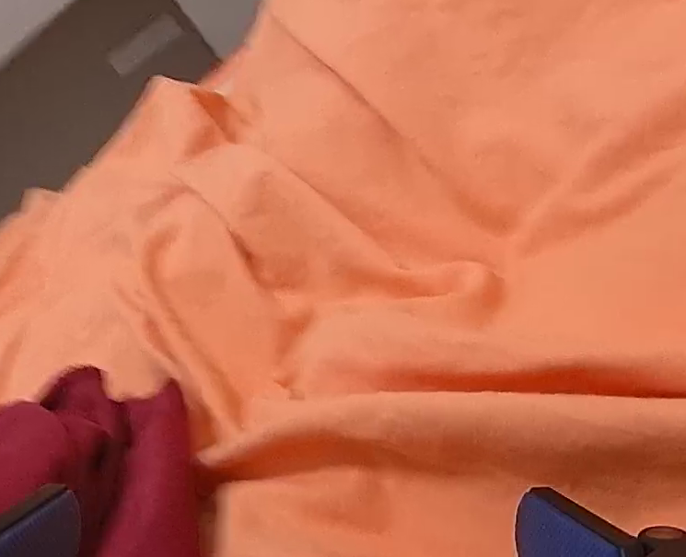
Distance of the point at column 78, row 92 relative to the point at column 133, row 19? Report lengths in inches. 12.1 in
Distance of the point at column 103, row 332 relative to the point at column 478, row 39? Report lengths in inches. 9.9 in
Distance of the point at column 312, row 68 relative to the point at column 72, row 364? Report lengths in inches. 8.6 in
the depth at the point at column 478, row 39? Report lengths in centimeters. 30.6 cm
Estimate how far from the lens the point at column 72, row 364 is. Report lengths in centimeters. 37.0 cm
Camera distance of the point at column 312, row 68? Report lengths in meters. 0.374 m
